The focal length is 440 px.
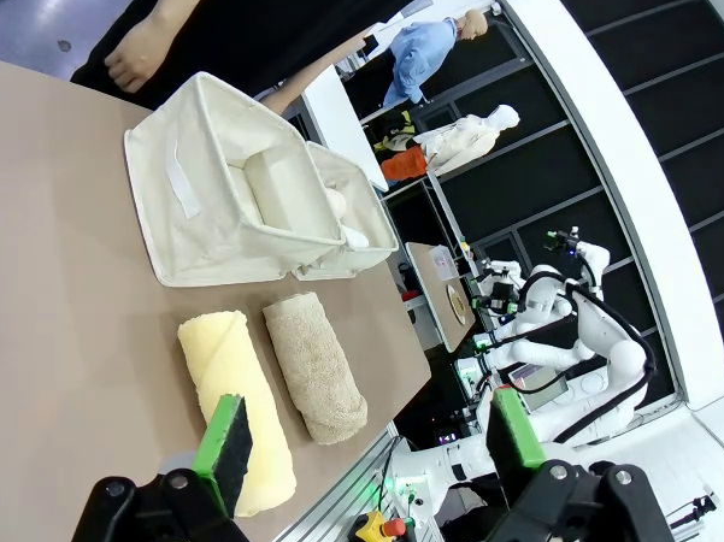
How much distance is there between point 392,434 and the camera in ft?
3.778

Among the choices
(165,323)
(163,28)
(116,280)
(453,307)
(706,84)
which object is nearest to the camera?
(116,280)

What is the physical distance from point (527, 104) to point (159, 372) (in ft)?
14.155

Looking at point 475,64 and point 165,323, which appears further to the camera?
point 475,64

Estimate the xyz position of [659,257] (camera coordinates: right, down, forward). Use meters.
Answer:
(2.703, -0.141, 3.336)

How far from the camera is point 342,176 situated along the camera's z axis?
96.1 centimetres

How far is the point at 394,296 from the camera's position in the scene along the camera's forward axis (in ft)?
3.971

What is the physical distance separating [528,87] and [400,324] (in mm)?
3694

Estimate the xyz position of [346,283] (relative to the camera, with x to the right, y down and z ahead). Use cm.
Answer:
(-3.4, 2.7, 94.2)

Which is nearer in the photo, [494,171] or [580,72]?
[580,72]

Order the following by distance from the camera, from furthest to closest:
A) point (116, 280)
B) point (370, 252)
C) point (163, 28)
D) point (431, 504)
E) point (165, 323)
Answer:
1. point (431, 504)
2. point (370, 252)
3. point (163, 28)
4. point (165, 323)
5. point (116, 280)

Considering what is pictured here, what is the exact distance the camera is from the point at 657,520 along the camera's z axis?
0.070 metres

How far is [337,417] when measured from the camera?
55.0cm

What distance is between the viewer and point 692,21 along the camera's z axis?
290.0 centimetres

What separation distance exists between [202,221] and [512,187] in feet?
13.524

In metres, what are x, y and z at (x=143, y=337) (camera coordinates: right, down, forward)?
(-0.224, 0.068, 0.407)

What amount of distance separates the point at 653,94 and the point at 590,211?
133.8cm

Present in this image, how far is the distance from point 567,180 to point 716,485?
3061 millimetres

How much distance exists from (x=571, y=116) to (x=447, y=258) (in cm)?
214.7

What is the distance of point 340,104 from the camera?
163.0 centimetres

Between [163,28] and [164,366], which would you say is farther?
[163,28]

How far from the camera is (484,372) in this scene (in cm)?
225.0

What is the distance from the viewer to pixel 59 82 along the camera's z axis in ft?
1.300
